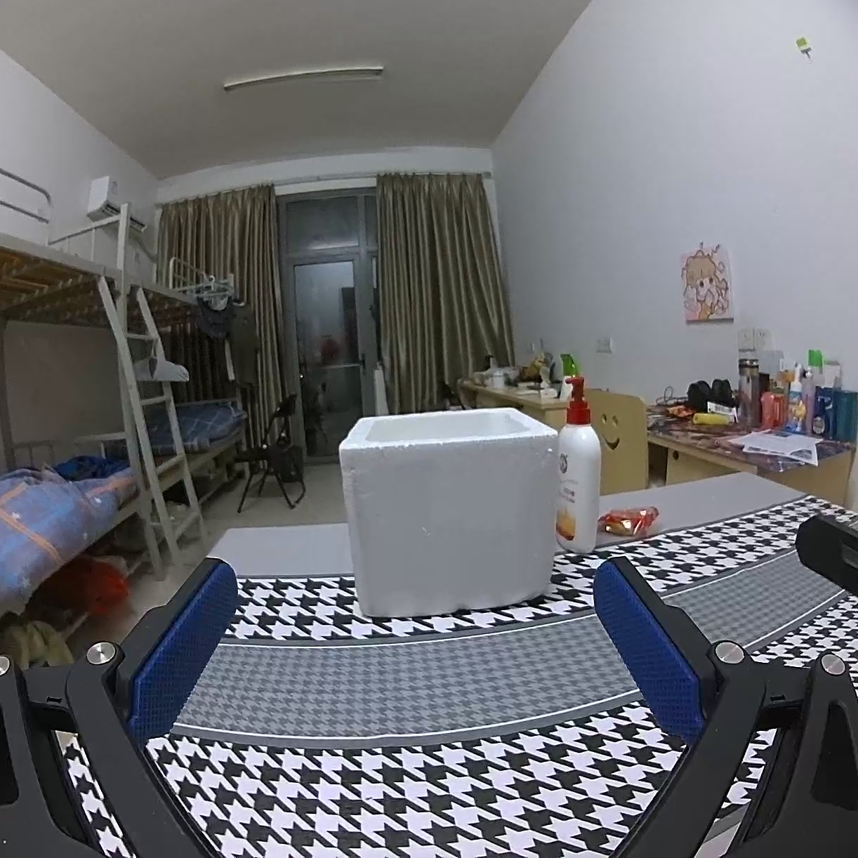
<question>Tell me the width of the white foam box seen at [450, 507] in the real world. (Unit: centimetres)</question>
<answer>17.5 cm</answer>
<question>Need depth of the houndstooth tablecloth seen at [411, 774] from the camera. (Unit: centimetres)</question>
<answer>19.0 cm</answer>
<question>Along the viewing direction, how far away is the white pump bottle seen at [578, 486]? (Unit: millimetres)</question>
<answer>443 mm</answer>
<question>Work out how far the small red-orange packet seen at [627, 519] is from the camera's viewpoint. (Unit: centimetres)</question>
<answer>48.4 cm</answer>
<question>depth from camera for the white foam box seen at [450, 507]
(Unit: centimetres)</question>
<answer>34.2 cm</answer>
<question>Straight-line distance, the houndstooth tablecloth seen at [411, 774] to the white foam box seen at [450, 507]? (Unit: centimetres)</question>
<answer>20.5 cm</answer>
